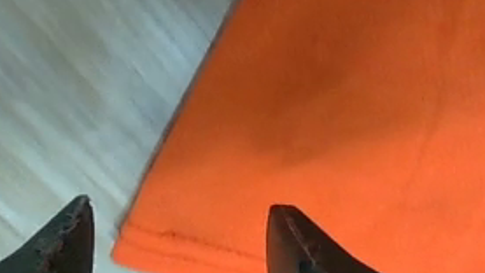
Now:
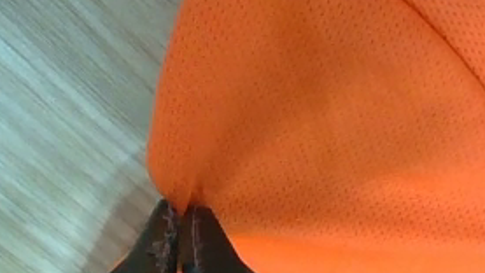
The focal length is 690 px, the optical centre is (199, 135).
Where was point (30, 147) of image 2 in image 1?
[39, 1]
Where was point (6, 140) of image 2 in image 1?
out of view
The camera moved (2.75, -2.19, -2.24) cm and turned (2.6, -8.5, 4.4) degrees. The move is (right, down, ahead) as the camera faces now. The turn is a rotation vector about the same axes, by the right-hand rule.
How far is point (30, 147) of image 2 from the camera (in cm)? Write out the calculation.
Match in image 1: (39, 1)
Lens distortion: small
Without the rotation = (39, 1) rotated by (-2.6, 8.5, -4.4) degrees = (136, 44)
Disparity in x = 136 - 30 = 106 px
Pixels from centre = 136 - 199 = -63 px
Depth = (focal length × move right - pixels from centre × move ahead) / disparity = (690 × 2.75 - (-63) × (-2.24)) / 106 = (1897.5 - 141.12) / 106 = 1756.38 / 106 = 16.6 cm
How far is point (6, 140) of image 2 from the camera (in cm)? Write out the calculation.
Match in image 1: out of view, so can't triangulate
Depth by eye ≈ 16.4 cm
